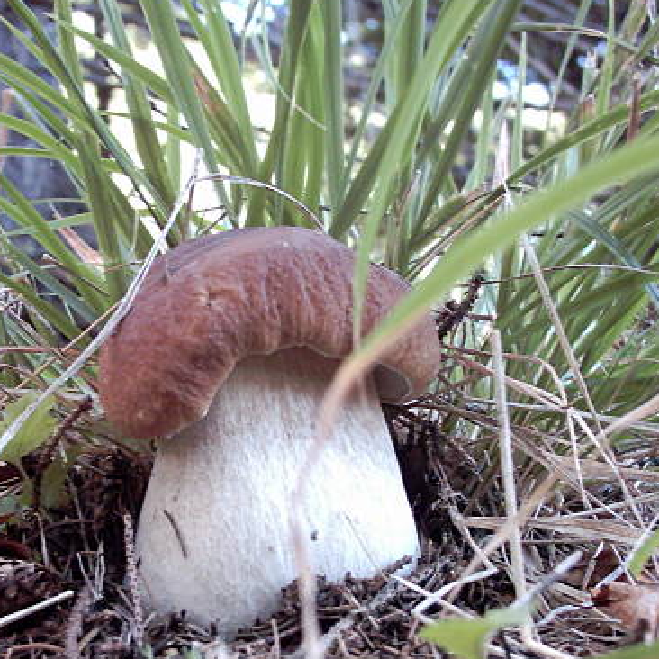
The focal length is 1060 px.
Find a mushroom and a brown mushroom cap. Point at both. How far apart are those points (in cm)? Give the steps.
Mushroom: at (258, 418), depth ≈ 30.5 cm
Brown mushroom cap: at (247, 321), depth ≈ 28.0 cm
Difference in the image plane ≈ 2.6 cm
Depth difference = 30.5 - 28.0 = 2.5 cm
Distance = √(difference in the image plane² + depth difference²) = √(2.6² + 2.5²) = 3.6 cm
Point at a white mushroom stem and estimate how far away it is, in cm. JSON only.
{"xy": [256, 501], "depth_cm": 29.7}
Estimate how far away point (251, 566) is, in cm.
29.4
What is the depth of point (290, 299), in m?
0.28
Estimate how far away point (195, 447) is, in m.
0.31
